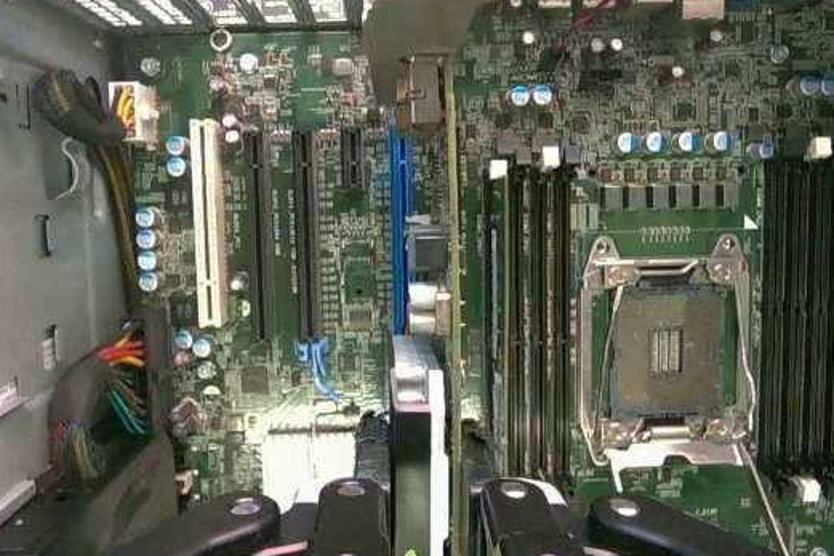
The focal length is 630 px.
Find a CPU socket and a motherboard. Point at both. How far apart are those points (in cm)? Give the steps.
CPU socket: pixel (663, 354), depth ≈ 27.9 cm
Motherboard: pixel (641, 181), depth ≈ 27.3 cm
Gap in the image plane ≈ 7.7 cm
Depth gap = 27.9 - 27.3 = 0.6 cm
Total distance = √(gap in the image plane² + depth gap²) = √(7.7² + 0.6²) = 7.7 cm
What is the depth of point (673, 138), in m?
0.271
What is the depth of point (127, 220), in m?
0.268
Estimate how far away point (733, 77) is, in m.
0.271
